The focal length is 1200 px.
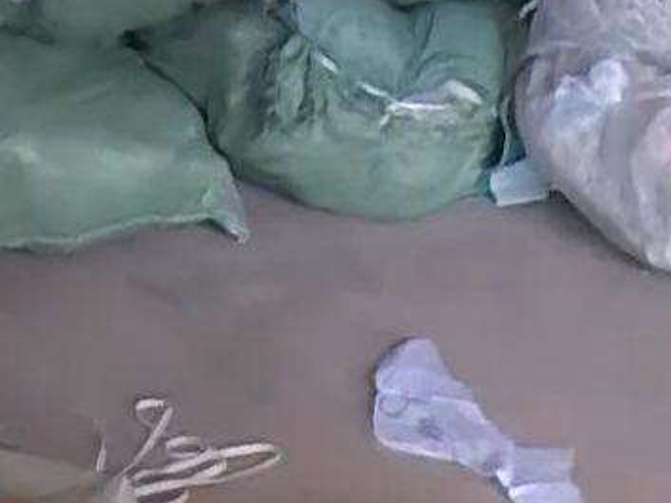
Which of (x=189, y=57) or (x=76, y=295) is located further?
(x=189, y=57)

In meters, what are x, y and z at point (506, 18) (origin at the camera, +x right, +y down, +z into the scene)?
(0.262, -0.359, 1.829)

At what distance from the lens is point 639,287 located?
5.220 ft

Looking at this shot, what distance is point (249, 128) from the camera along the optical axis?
1587mm

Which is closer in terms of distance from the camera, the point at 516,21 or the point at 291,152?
the point at 291,152

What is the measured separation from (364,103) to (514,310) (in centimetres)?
36.9

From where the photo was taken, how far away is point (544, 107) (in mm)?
1635

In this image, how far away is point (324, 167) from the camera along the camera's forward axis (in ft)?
5.285

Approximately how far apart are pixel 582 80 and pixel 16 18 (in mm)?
751

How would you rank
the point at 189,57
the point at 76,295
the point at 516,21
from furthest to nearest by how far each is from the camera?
the point at 516,21, the point at 189,57, the point at 76,295

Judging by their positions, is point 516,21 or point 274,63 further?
point 516,21

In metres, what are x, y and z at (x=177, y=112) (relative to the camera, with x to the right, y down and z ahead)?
(-0.220, -0.194, 1.661)

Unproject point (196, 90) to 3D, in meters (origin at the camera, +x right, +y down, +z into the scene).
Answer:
(-0.194, -0.226, 1.666)

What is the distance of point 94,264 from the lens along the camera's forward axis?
4.941 ft

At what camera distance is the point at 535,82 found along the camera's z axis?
180.7cm

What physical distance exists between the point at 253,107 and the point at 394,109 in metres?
0.195

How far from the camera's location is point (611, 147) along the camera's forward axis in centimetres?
159.0

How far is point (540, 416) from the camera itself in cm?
135.5

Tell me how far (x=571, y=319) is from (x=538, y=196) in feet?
0.595

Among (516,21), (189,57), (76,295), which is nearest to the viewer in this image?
(76,295)

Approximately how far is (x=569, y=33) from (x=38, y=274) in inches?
33.26

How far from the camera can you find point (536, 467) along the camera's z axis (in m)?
1.177

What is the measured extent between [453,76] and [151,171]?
0.467 m
